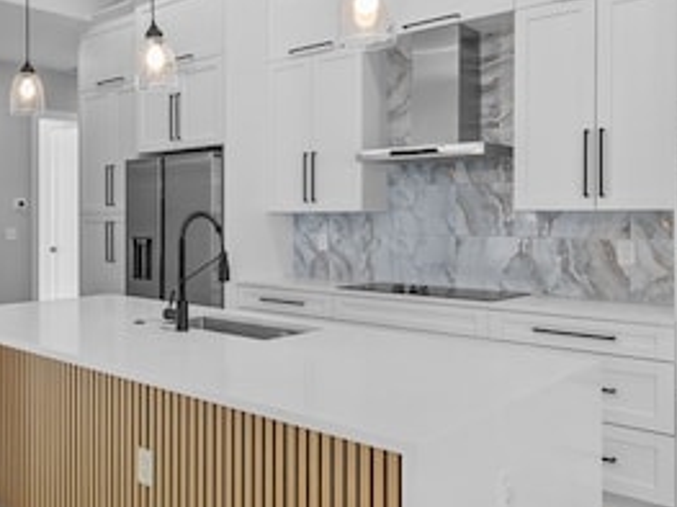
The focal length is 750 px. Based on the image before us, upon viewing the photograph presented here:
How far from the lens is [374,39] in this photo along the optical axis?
2379 mm

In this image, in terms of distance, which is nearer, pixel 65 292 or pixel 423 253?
pixel 423 253

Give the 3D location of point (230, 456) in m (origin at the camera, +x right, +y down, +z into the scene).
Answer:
(-0.32, 0.59, 2.18)

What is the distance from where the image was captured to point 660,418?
327cm

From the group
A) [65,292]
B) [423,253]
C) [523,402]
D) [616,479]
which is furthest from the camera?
[65,292]

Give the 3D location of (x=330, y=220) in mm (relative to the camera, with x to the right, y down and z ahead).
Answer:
(-88, -215, 4862)

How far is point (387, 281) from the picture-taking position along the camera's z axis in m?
4.60

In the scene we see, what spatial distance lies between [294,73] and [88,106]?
5.53 feet

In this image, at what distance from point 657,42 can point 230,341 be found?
218cm

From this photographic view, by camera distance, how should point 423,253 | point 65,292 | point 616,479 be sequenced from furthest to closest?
point 65,292 → point 423,253 → point 616,479

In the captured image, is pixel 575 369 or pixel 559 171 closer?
pixel 575 369

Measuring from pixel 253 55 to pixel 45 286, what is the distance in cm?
420

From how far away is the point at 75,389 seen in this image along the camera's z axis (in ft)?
8.76

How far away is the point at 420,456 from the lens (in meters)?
1.42

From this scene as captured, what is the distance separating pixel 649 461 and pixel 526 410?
174 cm

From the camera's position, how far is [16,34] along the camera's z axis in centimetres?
559

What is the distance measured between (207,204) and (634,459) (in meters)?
2.46

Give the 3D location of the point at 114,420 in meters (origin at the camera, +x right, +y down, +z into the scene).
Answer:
(-0.78, 0.58, 2.52)

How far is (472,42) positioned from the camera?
4110mm

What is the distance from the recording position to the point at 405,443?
1.42 meters

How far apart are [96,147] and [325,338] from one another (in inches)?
132

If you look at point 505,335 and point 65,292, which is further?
point 65,292

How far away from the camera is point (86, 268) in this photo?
17.4ft
